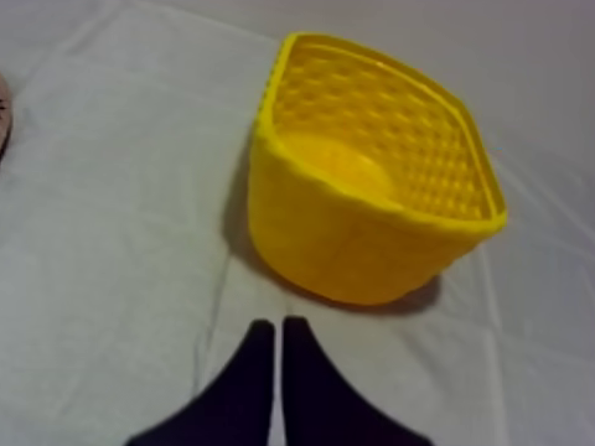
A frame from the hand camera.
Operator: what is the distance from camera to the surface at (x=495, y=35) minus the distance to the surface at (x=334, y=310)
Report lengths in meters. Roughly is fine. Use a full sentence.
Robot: Along the optical axis, the surface at (x=495, y=35) is offset behind the surface at (x=334, y=310) by 0.24 m.
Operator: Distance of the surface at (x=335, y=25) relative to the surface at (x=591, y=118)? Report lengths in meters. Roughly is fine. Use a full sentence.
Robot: The surface at (x=591, y=118) and the surface at (x=335, y=25) are 0.42 m apart.
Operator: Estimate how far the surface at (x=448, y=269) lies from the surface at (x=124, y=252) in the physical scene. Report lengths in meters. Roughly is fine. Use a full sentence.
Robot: A straight line from the surface at (x=124, y=252) to the surface at (x=448, y=269) would be 0.27 m long.
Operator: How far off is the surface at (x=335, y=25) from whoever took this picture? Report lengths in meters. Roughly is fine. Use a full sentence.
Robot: The surface at (x=335, y=25) has a depth from the camera of 0.61 m.
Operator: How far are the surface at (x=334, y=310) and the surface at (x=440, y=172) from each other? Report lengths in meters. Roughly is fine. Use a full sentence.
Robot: A string stretched from the surface at (x=334, y=310) to the surface at (x=440, y=172) would measure 0.16 m.
